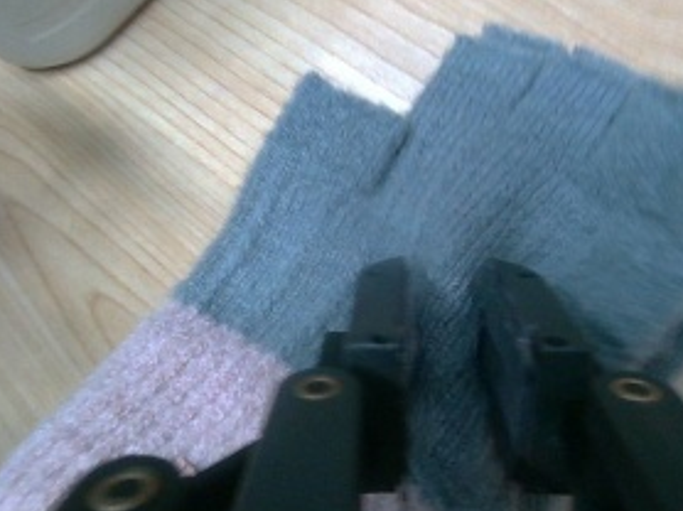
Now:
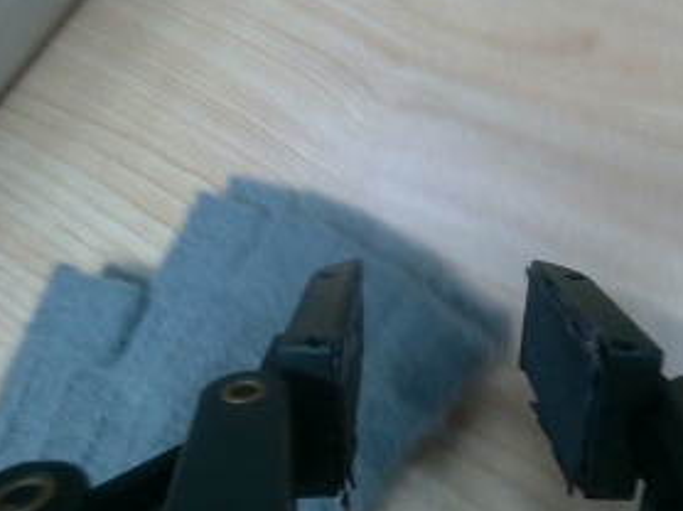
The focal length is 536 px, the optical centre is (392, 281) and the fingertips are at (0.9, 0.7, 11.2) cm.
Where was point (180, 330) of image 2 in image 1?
[449, 159]
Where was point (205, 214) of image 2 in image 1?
[466, 54]
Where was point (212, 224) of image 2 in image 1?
[476, 63]
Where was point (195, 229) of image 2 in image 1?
[454, 69]
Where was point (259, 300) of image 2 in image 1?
[538, 141]
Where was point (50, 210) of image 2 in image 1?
[270, 46]
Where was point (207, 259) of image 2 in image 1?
[472, 96]
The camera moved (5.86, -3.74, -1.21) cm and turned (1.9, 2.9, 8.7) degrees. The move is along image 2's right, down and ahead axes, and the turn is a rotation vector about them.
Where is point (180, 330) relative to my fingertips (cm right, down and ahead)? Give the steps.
In image 1: (449, 159)
Lens distortion: small
With the camera's turn undone = (449, 159) rotated by (-1.9, -2.9, -8.7) degrees = (404, 173)
Disparity in x = 404 − 180 = 224 px
Pixels from centre = 404 − 392 = 12 px
Depth = (focal length × move right − pixels from centre × move ahead) / disparity = (536 × 5.86 − 12 × (-1.21)) / 224 = (3140.96 − (-14.52)) / 224 = 3155.48 / 224 = 14.1 cm
Right of the camera = (x − centre x) × depth / focal length = (180 − 392) × 14.1 / 536 = -5.6 cm
Down from the camera = (y − centre y) × depth / focal length = (330 − 281) × 14.1 / 536 = 1.3 cm
Offset = (right, down, depth) − fingertips = (-5.6, 1.3, 14.1) − (0.9, 0.7, 11.2) = (-6.5, 0.6, 2.9) cm
If I closed now, would that point be between the fingertips? no
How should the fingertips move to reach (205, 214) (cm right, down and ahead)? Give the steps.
In image 1: (466, 54)
Lens distortion: small
With the camera's turn undone = (466, 54) rotated by (-1.9, -2.9, -8.7) degrees = (405, 69)
Disparity in x = 405 − 205 = 200 px
Pixels from centre = 405 − 392 = 13 px
Depth = (focal length × move right − pixels from centre × move ahead) / disparity = (536 × 5.86 − 13 × (-1.21)) / 200 = (3140.96 − (-15.73)) / 200 = 3156.69 / 200 = 15.8 cm
Right of the camera = (x − centre x) × depth / focal length = (205 − 392) × 15.8 / 536 = -5.5 cm
Down from the camera = (y − centre y) × depth / focal length = (214 − 281) × 15.8 / 536 = -2.0 cm
Offset = (right, down, depth) − fingertips = (-5.5, -2.0, 15.8) − (0.9, 0.7, 11.2) = (-6.4, -2.7, 4.6) cm
If I closed now, would that point be between the fingertips? no
